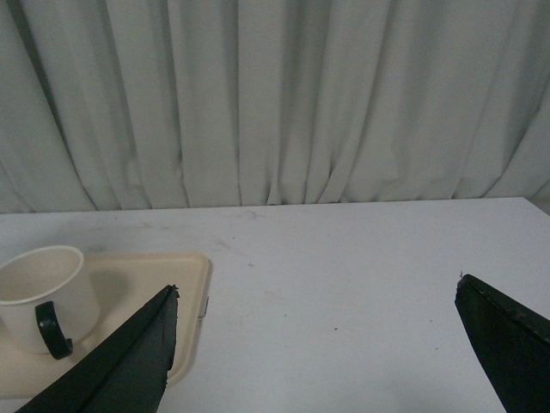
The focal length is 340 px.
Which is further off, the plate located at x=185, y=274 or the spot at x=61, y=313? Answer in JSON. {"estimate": "plate located at x=185, y=274"}
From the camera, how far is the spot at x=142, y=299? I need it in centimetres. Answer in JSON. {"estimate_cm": 45.5}
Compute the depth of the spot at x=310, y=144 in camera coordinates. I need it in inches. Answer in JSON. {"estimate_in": 23.1}
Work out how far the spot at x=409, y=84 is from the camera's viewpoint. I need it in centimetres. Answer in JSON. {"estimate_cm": 53.3}
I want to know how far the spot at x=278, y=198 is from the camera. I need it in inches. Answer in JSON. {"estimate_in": 25.7}
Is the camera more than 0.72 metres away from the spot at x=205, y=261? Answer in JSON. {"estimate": false}
